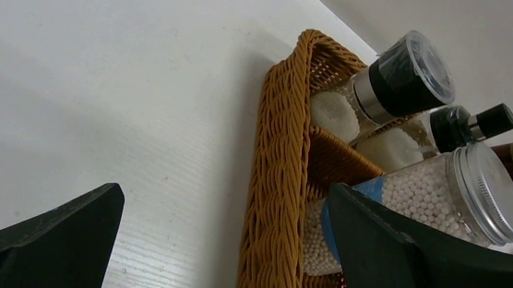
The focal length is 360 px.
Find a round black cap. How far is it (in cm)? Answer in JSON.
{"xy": [496, 121], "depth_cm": 31.0}
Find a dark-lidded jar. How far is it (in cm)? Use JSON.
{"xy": [409, 81], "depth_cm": 25.6}
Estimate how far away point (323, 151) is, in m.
0.300
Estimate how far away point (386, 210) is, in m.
0.105
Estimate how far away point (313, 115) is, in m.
0.322
